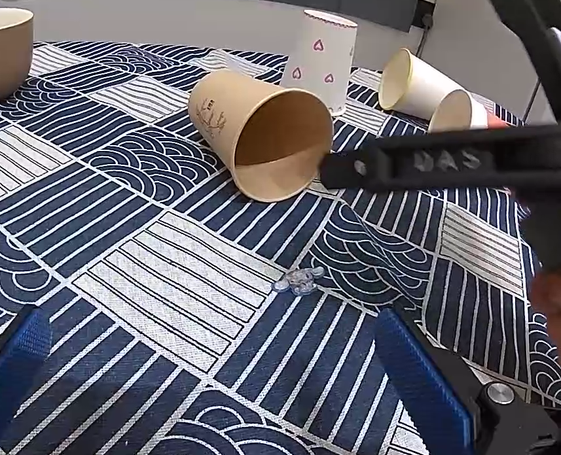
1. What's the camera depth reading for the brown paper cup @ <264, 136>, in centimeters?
27.0 cm
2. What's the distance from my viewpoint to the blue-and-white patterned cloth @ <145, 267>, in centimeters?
18.1 cm
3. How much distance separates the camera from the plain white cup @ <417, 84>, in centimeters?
39.6 cm
